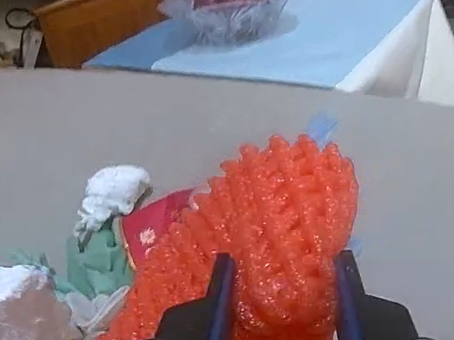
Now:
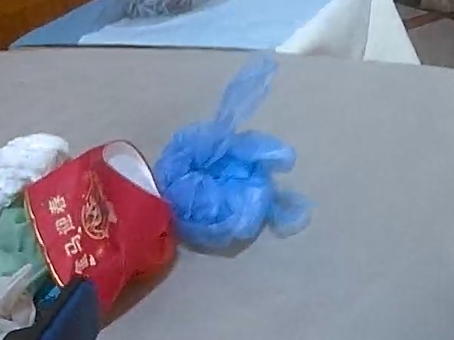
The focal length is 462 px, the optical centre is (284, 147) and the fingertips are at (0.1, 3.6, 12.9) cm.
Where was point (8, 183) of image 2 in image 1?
[97, 209]
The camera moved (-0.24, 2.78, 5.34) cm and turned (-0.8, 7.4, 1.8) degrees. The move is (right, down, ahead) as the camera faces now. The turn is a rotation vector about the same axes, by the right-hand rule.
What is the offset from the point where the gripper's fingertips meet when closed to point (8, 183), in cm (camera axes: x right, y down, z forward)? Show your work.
Match in image 1: (97, 209)
Lens distortion: large, but it mostly cancels out here
With the camera's turn undone = (97, 209) rotated by (0.8, -7.4, -1.8) degrees = (26, 213)
Disparity in y = 213 − 183 = 30 px
Pixels from centre = 213 − 147 = 66 px
Depth = (focal length × move down − pixels from centre × move ahead) ÷ disparity = (462 × 2.78 − 66 × 5.34) ÷ 30 = (1284.36 − 352.44) ÷ 30 = 931.92 ÷ 30 = 31.1 cm
Right of the camera ≈ -21.4 cm
Down from the camera ≈ 2.7 cm
Offset = (right, down, depth) − fingertips = (-21.4, 2.7, 31.1) − (0.1, 3.6, 12.9) = (-21.5, -0.9, 18.2) cm
Between the fingers? no
